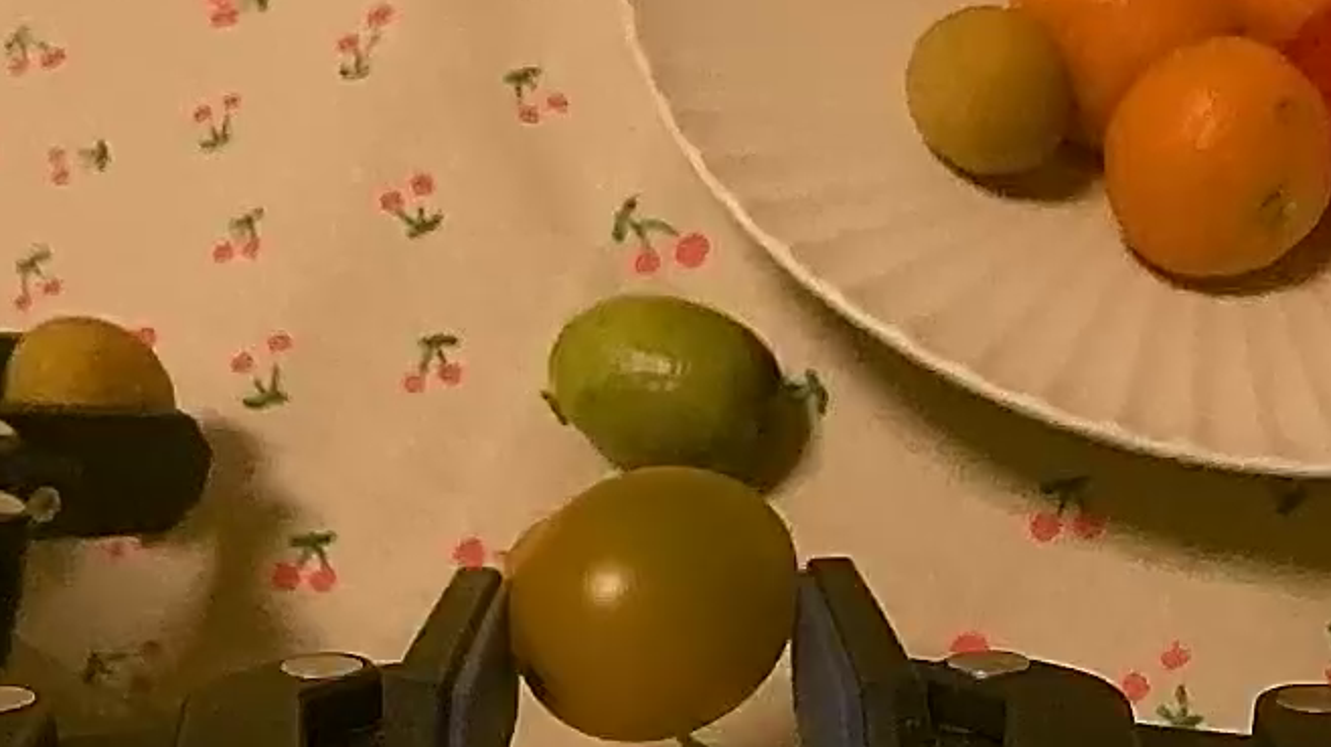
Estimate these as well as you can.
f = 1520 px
Suppose the fingers open to 49 mm. Is the yellow-green fruit at (x=991, y=90) too wide to slip between them? Return a boolean.
False
relative to the green fruit at (x=667, y=389), is the yellow-green fruit at (x=991, y=90) down or up in the photo
up
Which lateral direction should the yellow-green fruit at (x=991, y=90) be displaced in so that it is horizontally centred in the frame, the camera remaining stationary?
left
As the image shows it, is the yellow-green fruit at (x=991, y=90) left or right of the green fruit at (x=667, y=389)?
right
